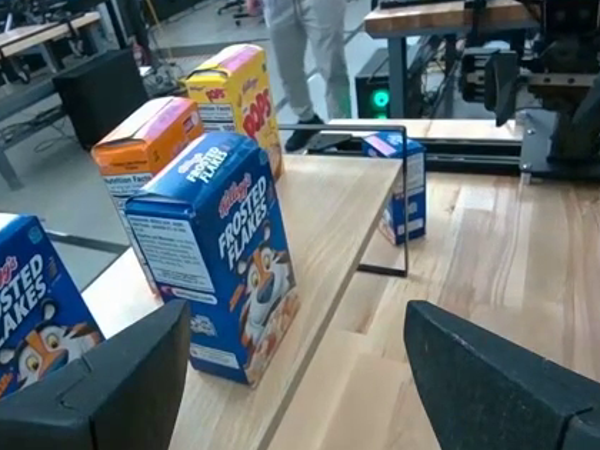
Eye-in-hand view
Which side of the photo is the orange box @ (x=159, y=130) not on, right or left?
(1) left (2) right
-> (2) right
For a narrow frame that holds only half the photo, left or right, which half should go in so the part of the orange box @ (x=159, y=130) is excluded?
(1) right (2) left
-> (1) right
